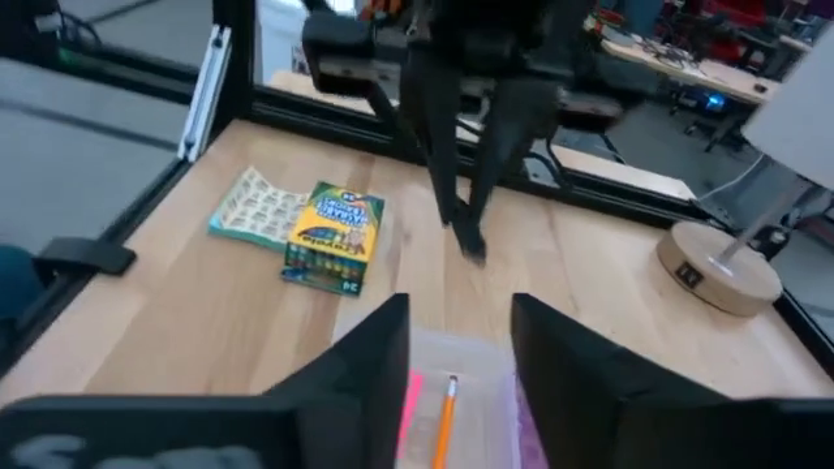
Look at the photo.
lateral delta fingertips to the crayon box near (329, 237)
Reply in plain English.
The lateral move that lines the hand up with the crayon box near (329, 237) is 9.1 cm to the left.
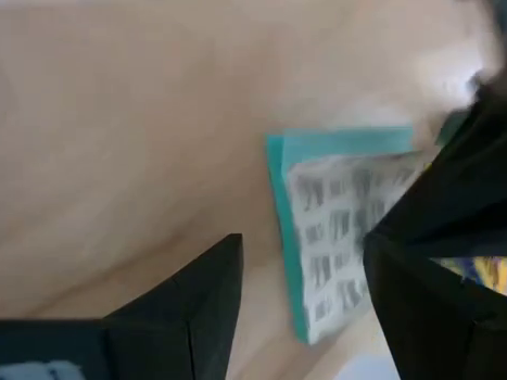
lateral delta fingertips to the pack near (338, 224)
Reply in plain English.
The lateral move that lines the hand up with the pack near (338, 224) is 1.9 cm to the right.
